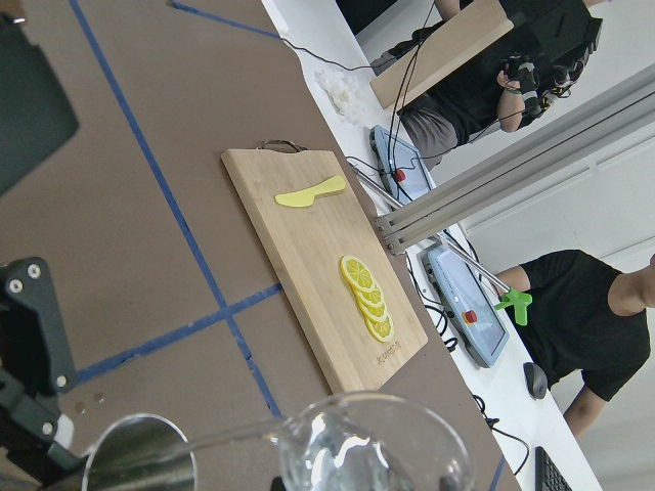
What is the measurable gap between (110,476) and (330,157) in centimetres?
58.1

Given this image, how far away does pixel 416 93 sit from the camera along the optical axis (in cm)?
139.0

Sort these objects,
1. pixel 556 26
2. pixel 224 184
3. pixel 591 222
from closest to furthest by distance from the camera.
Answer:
1. pixel 224 184
2. pixel 556 26
3. pixel 591 222

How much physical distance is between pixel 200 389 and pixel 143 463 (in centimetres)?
19.5

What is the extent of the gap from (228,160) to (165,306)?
20.7 cm

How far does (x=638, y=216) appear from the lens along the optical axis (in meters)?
2.237

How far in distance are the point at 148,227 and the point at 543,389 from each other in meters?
1.223

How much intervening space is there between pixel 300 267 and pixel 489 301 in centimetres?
83.8

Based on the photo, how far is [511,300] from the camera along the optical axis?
1.241m

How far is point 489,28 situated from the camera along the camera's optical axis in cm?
121.4

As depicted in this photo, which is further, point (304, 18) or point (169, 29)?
point (304, 18)

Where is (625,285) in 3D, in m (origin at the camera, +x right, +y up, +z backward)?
(0.968, -0.137, -1.539)

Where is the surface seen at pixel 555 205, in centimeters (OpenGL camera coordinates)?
(114.8, 19.7, -239.9)

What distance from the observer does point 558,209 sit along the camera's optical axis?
239.6cm

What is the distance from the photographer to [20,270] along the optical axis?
20.9cm

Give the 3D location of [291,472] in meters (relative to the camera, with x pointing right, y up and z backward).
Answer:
(-0.019, -0.113, -0.235)

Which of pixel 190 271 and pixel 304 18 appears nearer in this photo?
pixel 190 271

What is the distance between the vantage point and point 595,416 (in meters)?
1.610

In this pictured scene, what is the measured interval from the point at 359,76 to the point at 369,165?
1.201 feet

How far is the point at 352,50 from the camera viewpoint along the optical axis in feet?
4.626

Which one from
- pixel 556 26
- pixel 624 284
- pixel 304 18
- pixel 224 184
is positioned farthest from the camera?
pixel 624 284

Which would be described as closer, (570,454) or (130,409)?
(130,409)

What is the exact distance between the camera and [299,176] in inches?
25.10
